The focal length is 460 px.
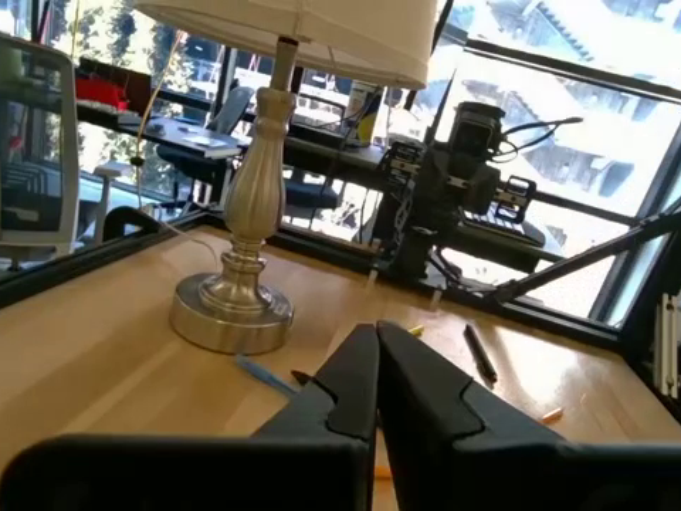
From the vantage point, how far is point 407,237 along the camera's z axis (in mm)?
753

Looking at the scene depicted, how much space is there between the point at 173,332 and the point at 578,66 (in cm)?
313.0

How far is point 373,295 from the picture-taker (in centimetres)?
69.6

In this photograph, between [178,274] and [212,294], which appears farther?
[178,274]

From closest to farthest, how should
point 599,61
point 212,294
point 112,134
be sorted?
1. point 212,294
2. point 112,134
3. point 599,61

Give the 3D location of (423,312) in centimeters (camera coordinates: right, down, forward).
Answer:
(12.2, 8.5, 68.7)

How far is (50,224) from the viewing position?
1512 mm

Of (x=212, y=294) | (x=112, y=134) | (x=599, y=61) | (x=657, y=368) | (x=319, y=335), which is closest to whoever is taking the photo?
(x=212, y=294)

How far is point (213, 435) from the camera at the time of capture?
0.332 meters

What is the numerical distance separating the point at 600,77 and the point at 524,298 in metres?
2.632

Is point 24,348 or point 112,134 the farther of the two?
point 112,134

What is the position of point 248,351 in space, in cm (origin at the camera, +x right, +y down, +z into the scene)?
(-9.1, 9.5, 44.9)

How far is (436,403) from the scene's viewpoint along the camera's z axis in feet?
0.216

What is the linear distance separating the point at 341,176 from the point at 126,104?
162.1 cm

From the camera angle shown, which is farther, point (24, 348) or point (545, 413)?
point (545, 413)

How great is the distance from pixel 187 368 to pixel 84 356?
0.085 meters

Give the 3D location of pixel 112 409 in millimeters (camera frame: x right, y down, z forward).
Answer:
(-167, 113, 327)

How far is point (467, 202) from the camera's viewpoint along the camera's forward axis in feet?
1.890

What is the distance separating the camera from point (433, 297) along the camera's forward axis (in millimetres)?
750

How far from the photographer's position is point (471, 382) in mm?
72

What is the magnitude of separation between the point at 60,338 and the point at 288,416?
40.3cm

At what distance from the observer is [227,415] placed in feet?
1.168

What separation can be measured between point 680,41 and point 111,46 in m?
3.391
